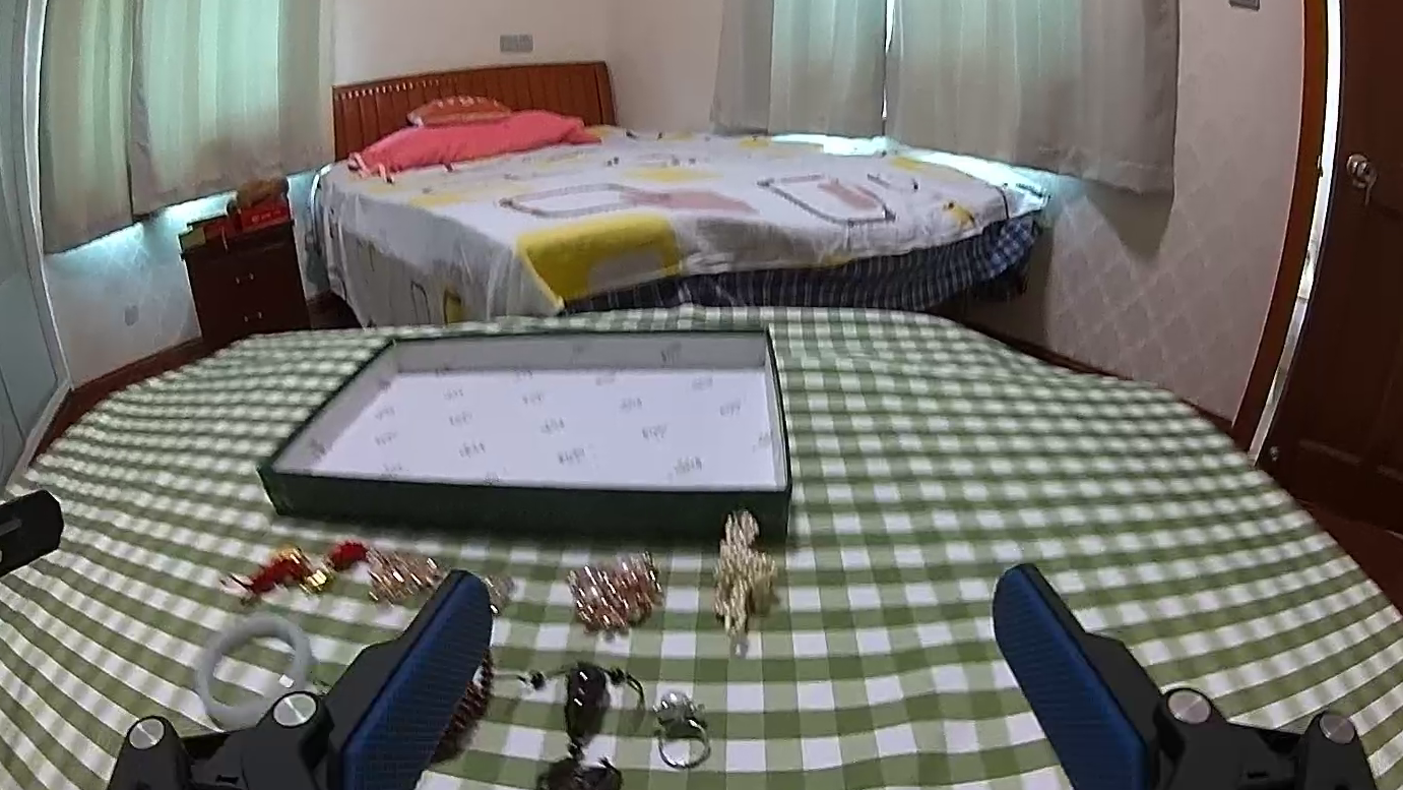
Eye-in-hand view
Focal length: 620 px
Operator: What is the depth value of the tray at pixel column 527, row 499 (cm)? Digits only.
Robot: 31.0
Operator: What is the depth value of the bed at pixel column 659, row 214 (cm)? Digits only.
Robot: 81.2
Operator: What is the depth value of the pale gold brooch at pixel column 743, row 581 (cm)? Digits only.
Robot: 27.6
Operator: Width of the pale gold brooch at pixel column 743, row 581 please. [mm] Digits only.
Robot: 29
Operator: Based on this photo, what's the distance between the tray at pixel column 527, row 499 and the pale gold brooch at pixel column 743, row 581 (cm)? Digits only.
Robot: 12.1
